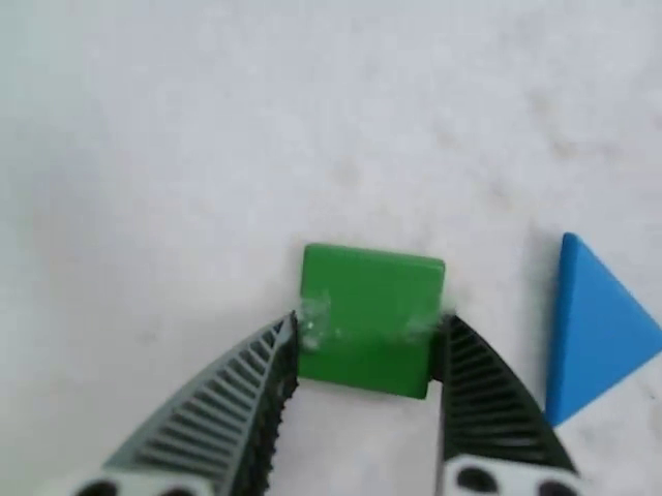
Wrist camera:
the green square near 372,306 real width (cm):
3
